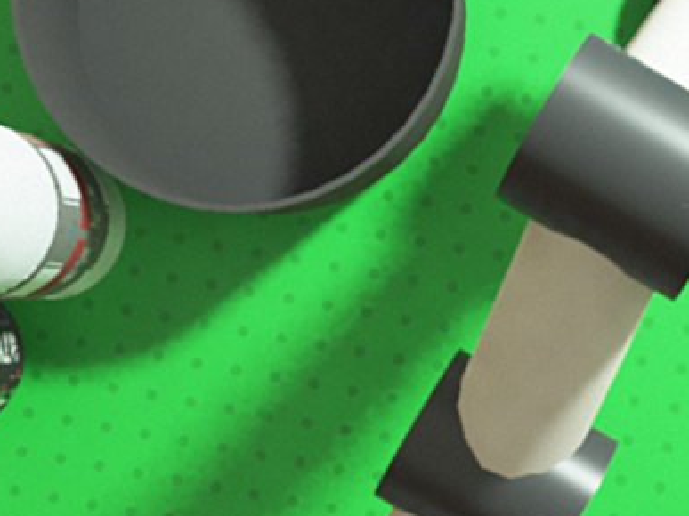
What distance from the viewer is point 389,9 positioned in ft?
3.594

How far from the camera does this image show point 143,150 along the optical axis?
3.629 ft

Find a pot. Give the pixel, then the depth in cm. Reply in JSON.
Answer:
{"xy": [244, 13], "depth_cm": 110.2}

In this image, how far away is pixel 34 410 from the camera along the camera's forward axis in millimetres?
1113

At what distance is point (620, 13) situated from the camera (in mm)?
1088

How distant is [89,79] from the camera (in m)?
1.109

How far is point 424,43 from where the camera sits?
109.4 cm

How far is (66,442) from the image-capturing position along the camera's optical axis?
1111 mm

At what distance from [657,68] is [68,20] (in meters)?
0.452

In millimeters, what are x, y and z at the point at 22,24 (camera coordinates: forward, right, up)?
(1004, -142, 104)

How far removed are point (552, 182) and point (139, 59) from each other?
0.474 meters

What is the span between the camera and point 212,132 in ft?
3.618

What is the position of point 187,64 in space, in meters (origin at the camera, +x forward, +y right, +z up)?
(1.105, -0.076, 0.094)
